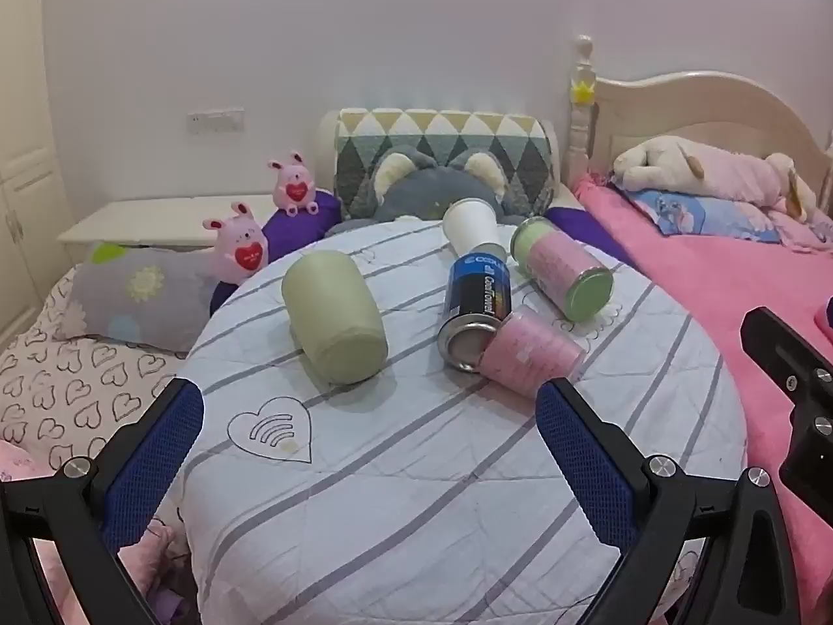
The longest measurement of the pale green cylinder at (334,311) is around 12 cm.
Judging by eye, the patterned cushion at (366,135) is 115 cm from the camera.
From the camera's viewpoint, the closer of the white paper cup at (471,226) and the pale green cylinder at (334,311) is the pale green cylinder.
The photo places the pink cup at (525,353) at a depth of 28 cm.
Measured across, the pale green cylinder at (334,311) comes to 7 cm.
